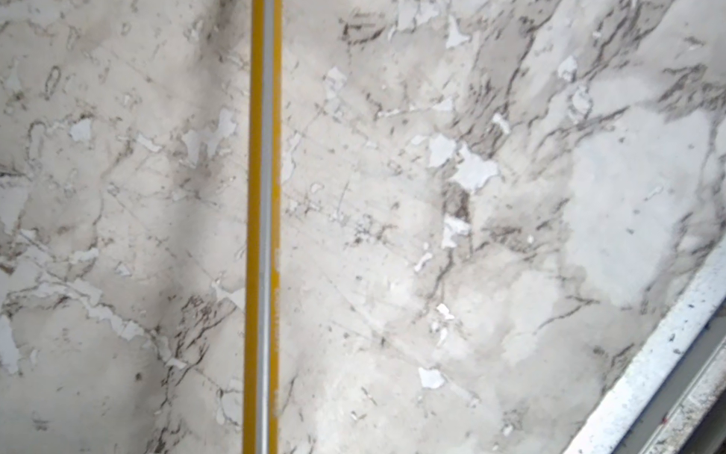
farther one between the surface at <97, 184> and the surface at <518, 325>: the surface at <518, 325>
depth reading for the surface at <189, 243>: 13.9cm
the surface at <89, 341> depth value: 13.2cm
